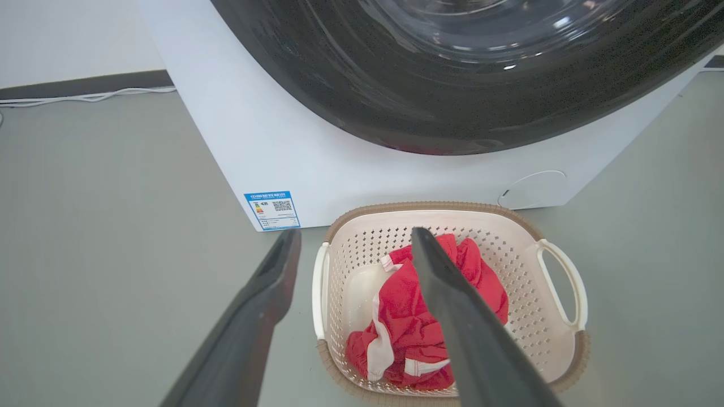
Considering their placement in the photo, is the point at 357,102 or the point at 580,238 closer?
the point at 357,102

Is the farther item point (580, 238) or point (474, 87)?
point (580, 238)

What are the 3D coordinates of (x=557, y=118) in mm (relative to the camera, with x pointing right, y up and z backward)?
(215, 106, -297)

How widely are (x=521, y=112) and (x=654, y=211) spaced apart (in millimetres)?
562

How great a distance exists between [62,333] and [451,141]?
2.158 feet

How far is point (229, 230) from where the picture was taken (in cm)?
54.0

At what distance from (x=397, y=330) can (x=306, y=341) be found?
5.69 inches

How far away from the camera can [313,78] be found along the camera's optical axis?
0.250 meters

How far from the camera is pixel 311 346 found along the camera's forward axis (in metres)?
0.420

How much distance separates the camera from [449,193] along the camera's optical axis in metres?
0.461

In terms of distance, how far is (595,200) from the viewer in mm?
596

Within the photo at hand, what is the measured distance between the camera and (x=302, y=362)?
1.338 feet

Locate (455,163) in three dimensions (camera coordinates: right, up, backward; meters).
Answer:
(0.136, 0.075, -0.400)

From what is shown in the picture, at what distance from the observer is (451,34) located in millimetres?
265

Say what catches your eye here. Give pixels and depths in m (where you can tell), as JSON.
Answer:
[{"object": "basket", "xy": [509, 255], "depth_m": 0.403}, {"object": "white cable", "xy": [85, 98]}]

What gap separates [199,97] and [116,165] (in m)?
0.554

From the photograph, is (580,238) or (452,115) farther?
(580,238)

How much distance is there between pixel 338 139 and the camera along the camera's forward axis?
34.3 cm
